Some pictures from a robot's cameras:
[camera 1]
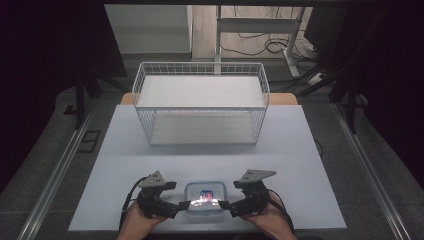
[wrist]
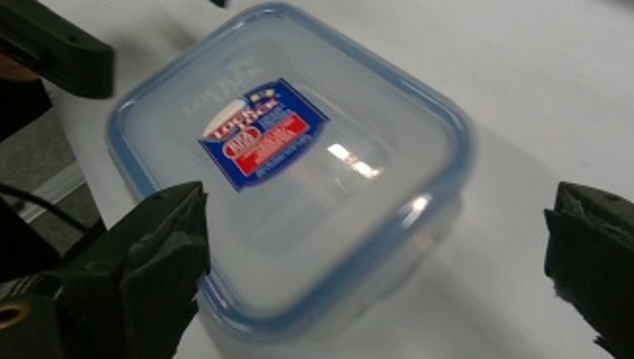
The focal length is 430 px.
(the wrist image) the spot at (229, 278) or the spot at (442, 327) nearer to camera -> The spot at (229, 278).
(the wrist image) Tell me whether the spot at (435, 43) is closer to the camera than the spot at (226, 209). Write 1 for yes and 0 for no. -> 0
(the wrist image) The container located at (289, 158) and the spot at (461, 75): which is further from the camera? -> The spot at (461, 75).
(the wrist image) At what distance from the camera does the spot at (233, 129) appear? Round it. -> About 0.15 metres.
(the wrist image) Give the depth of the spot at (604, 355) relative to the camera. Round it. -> About 0.13 metres.
